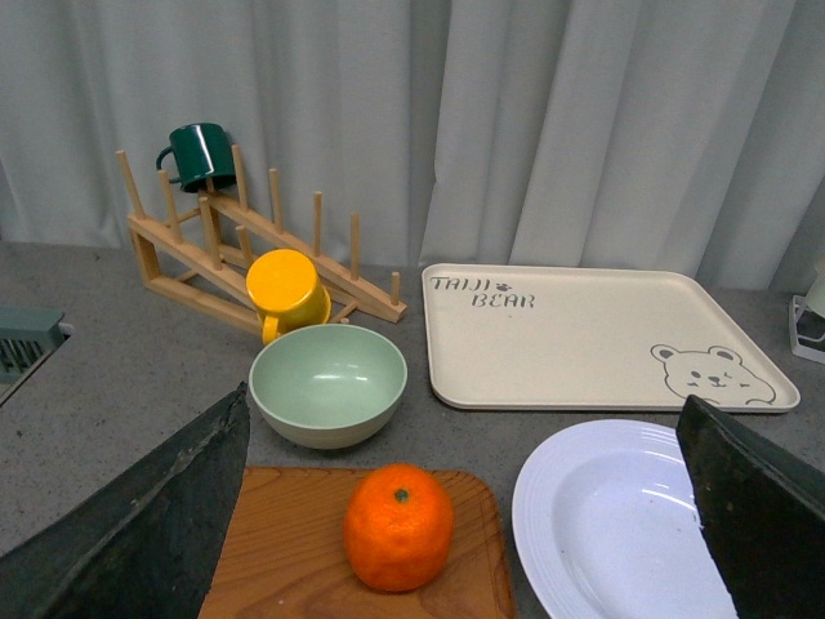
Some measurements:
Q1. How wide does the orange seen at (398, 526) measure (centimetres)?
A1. Close to 7 centimetres.

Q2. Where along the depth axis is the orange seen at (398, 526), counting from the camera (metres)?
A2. It's about 0.30 metres away.

